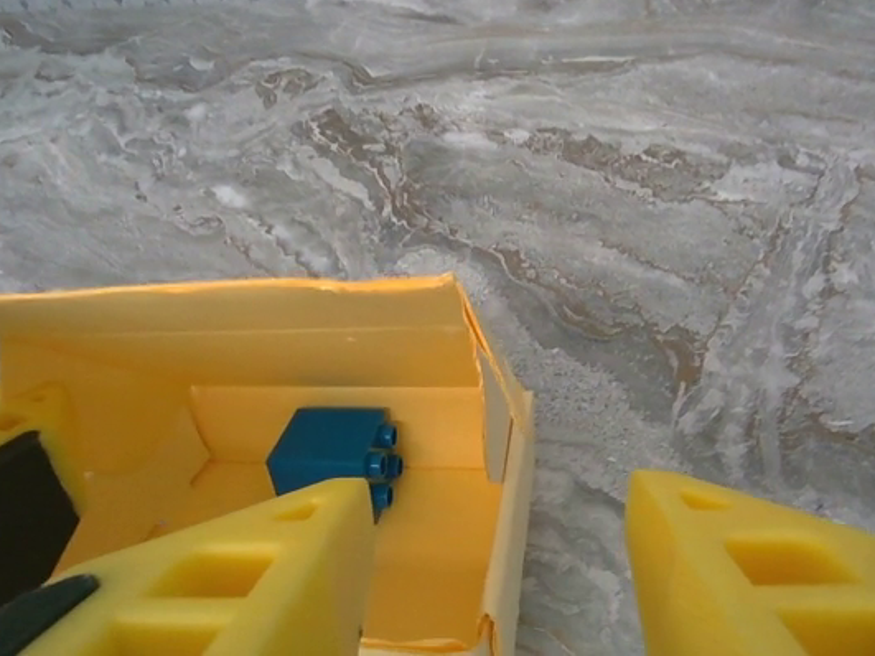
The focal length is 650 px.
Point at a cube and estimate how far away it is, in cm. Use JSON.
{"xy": [335, 450], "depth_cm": 24.2}
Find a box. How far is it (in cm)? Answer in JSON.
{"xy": [432, 541], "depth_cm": 24.4}
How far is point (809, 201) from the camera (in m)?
0.34
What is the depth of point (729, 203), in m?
0.35
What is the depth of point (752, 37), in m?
0.44
